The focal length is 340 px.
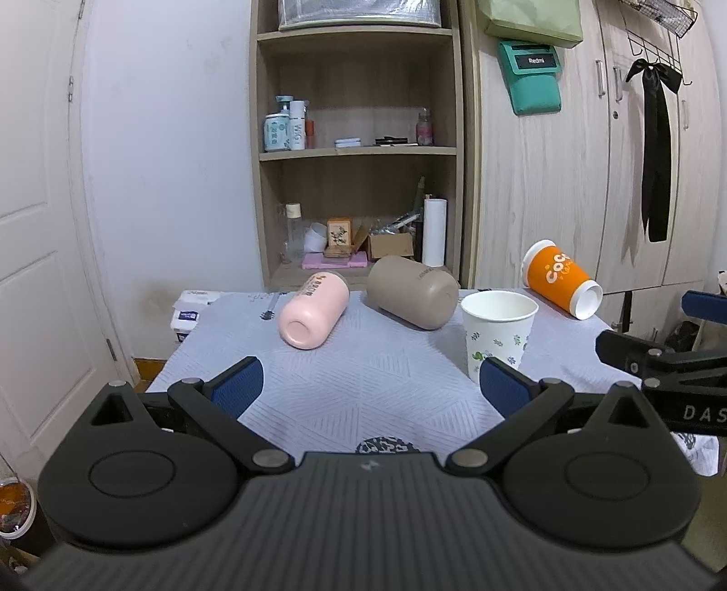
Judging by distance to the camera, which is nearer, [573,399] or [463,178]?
[573,399]

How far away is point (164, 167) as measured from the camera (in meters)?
1.016

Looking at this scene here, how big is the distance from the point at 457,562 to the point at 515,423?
0.042m

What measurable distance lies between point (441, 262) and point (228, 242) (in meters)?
0.737

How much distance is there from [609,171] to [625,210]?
0.127 meters

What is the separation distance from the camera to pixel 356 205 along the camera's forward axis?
40.54 inches

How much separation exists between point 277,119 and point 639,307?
119.2 cm

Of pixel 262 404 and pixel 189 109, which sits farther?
pixel 189 109

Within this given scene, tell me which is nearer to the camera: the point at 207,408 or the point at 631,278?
the point at 207,408

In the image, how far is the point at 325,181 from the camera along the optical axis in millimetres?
999

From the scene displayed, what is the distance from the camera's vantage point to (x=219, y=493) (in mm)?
47

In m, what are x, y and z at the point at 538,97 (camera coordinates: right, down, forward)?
(0.373, -0.394, 0.591)

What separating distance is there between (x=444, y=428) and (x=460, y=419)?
1.9cm

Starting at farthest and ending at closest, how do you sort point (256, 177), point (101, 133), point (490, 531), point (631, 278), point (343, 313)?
point (101, 133) > point (631, 278) > point (256, 177) > point (343, 313) > point (490, 531)

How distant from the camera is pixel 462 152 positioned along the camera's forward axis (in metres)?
0.721

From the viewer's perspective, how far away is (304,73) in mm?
871

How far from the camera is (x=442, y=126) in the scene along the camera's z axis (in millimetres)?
813

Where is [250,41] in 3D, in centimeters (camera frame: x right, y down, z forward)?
(-26.9, -55.1, 60.8)

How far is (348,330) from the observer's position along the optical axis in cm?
42.1

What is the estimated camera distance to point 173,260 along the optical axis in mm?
1143

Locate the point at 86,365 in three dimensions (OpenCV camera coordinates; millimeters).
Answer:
(-1125, 347, 973)

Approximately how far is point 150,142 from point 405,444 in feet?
4.146

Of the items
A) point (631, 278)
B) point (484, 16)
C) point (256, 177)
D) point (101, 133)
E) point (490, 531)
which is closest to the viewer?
point (490, 531)
